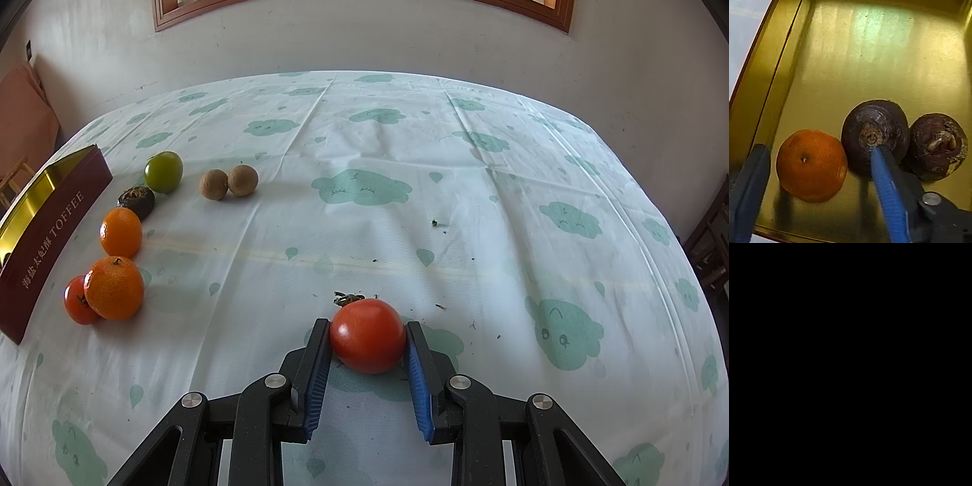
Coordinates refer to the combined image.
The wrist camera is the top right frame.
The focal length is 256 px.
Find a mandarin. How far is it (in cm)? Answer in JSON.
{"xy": [812, 165], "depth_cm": 11.9}
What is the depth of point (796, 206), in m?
0.133
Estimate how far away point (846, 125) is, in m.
0.139
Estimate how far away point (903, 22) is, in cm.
20.1
